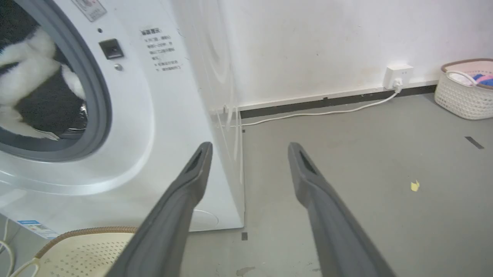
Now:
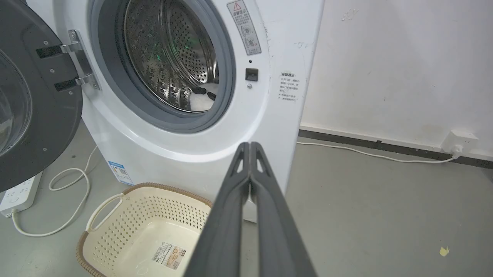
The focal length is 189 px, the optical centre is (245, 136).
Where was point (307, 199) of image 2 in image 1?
[270, 181]
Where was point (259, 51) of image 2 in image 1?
[104, 11]
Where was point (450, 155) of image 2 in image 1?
[393, 91]
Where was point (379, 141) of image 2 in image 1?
[325, 97]
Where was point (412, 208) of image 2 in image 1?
[373, 153]
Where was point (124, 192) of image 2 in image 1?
[37, 256]
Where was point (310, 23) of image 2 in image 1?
out of view
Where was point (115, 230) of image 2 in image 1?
out of view
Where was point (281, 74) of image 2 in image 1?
[141, 33]
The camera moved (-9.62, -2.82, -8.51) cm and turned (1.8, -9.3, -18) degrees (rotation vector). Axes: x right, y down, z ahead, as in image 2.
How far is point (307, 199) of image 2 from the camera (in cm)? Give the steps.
Same point in image 1: (270, 181)
Lens distortion: small
Without the rotation = (270, 181) rotated by (-1.8, 9.3, 18) degrees = (285, 199)
Parallax in x = 285 - 307 = -22 px
Pixels from centre = 285 - 245 = 40 px
Depth = (focal length * move right - pixels from centre * move ahead) / parallax = (189 * (-9.62) - 40 * (-8.51)) / (-22) = (-1818.18 - (-340.4)) / (-22) = -1477.78 / (-22) = 67.2 cm
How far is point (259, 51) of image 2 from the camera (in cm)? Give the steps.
Same point in image 1: (104, 11)
Lens distortion: too large to triangulate
Depth by eye ~ 30.9 cm
